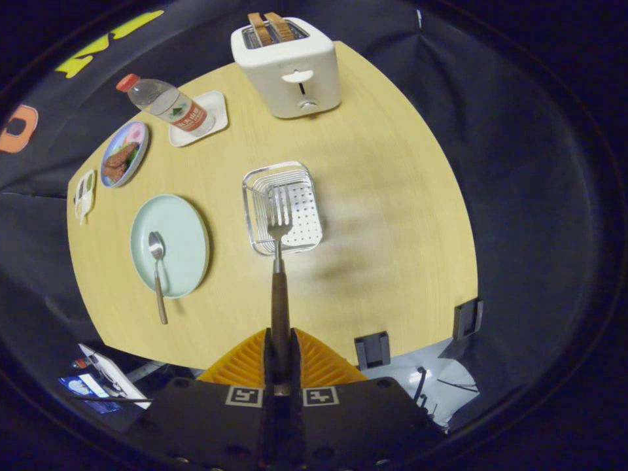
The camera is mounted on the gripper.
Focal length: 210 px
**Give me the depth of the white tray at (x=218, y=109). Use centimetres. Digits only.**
30.6

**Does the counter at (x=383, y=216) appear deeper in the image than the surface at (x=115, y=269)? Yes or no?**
No

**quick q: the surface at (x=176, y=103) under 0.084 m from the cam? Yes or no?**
No

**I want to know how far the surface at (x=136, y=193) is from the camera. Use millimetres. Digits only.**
330

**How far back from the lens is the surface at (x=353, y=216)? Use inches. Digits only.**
11.5

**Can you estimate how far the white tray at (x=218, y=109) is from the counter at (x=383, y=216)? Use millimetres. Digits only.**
373

